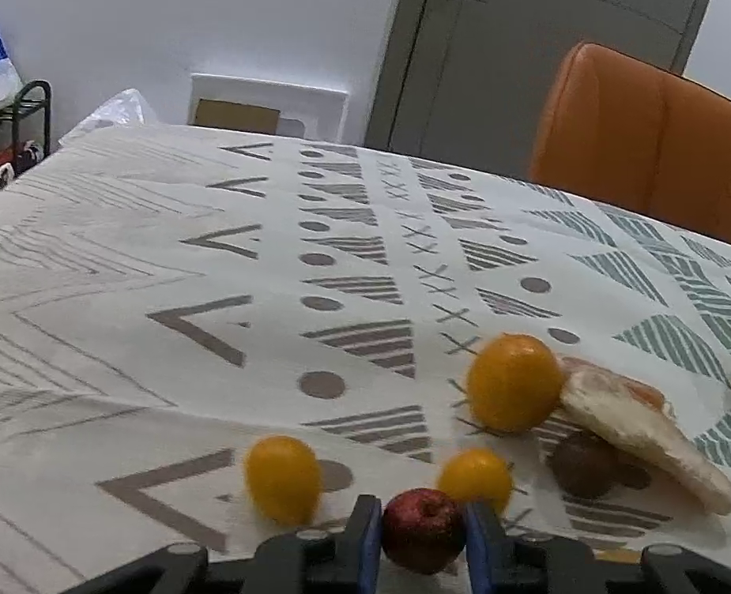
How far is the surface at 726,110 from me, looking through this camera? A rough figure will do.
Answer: 0.78 m.
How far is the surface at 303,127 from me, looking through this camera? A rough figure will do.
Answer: 1.67 m.
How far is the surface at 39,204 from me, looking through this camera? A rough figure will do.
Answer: 0.32 m.
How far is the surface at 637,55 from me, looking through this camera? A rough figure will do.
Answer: 1.56 m.
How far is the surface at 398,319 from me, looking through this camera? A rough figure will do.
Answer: 0.27 m.
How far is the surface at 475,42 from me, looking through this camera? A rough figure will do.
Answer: 1.57 m.
